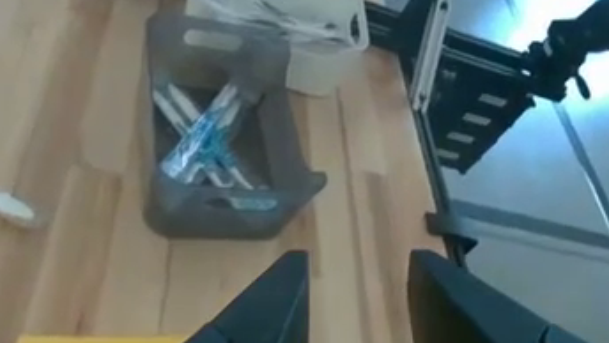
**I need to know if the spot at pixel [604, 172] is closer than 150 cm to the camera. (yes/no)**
no

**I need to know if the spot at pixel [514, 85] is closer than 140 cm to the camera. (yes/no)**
yes

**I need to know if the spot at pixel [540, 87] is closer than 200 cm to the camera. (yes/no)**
yes

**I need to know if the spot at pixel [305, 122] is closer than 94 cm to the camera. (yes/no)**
yes

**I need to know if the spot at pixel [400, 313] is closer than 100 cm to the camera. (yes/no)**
yes

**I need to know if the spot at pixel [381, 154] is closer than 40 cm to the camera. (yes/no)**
no

